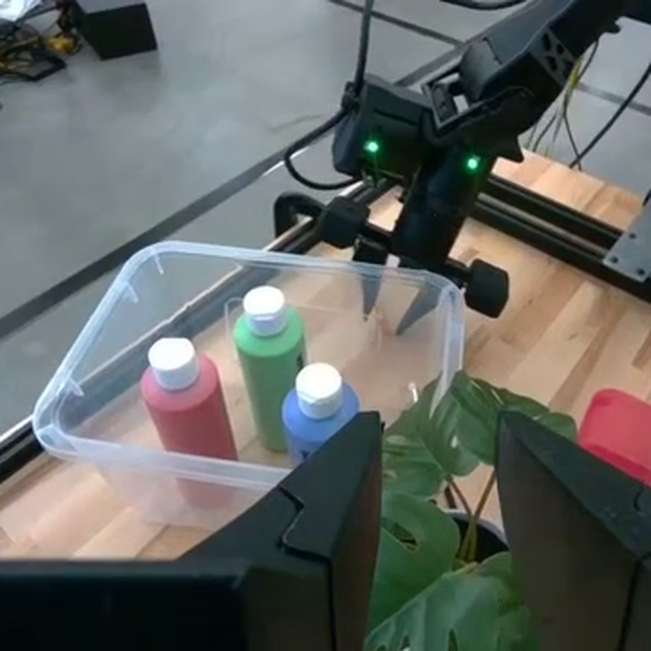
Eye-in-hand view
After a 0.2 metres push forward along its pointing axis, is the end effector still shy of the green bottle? Yes.
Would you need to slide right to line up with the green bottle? No.
